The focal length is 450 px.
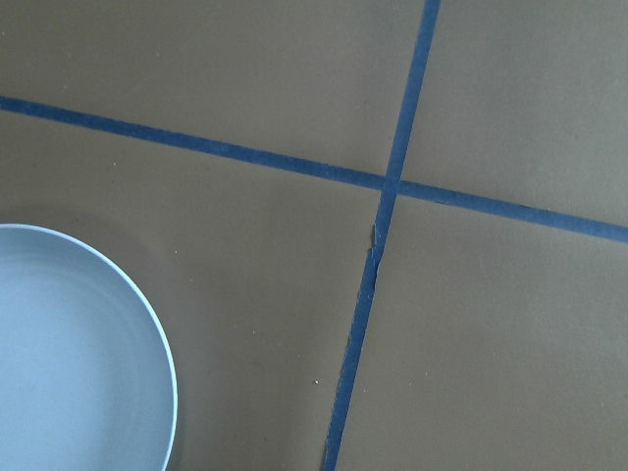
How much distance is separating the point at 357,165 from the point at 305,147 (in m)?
0.038

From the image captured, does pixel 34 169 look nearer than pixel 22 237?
No

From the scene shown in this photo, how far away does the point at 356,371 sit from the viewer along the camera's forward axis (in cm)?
30.7

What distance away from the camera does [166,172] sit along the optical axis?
31.8cm

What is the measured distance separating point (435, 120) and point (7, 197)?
0.307 m

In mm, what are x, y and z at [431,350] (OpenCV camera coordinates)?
(78, 79, 305)

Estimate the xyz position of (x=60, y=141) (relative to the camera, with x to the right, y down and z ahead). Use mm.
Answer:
(-181, -66, 322)

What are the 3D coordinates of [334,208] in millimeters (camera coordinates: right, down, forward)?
(13, -18, 311)

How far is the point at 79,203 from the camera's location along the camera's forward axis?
1.053 feet

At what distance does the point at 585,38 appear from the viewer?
30.6 cm

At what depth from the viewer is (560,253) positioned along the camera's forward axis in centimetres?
30.3

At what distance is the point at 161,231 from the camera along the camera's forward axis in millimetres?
317

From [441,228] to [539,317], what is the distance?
0.288 feet

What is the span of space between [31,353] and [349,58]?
301 mm

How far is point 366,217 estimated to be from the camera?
0.310m

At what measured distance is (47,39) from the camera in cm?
32.5

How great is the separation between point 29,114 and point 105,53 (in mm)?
70

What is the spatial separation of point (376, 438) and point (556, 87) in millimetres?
266

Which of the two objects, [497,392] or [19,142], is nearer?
[497,392]

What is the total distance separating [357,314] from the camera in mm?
308
